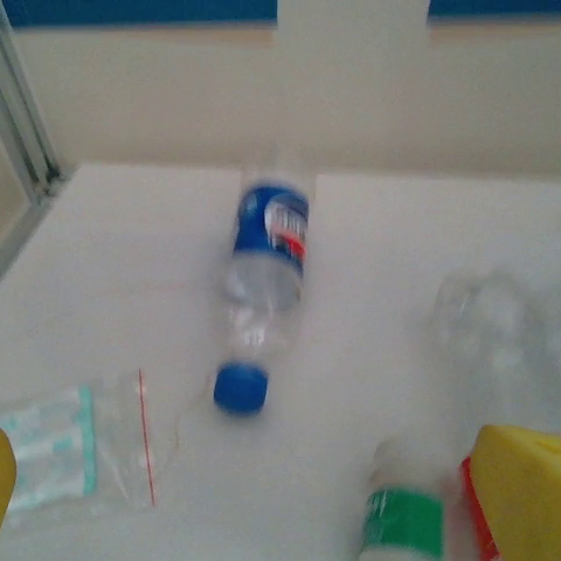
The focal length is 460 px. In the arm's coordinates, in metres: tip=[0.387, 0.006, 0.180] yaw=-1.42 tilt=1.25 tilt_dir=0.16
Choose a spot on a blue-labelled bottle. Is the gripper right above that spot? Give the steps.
Blue-labelled bottle: pixel (270, 251)
Going straight down, the gripper lands: below the picture
Error right in the picture ≈ 0.018 m
Error up in the picture ≈ 0.191 m
Picture right, in the arm's axes = (cos(yaw), sin(yaw)) = (cos(-1.42), sin(-1.42)) = (0.150, -0.989)
Picture up, in the arm's axes = (-sin(yaw), cos(yaw)) = (0.989, 0.150)
Move = error right × picture right + error up × picture up = 0.018 × (0.150, -0.989) + 0.191 × (0.989, 0.150) = (0.192, 0.011) m
Target = tip + move = (0.387, 0.006) + (0.192, 0.011) = (0.579, 0.017) m
Distance to move = √(0.192² + 0.011²) = 0.192 m
Lined up (within 0.02 m)? 0.192 ≥ 0.02, so no
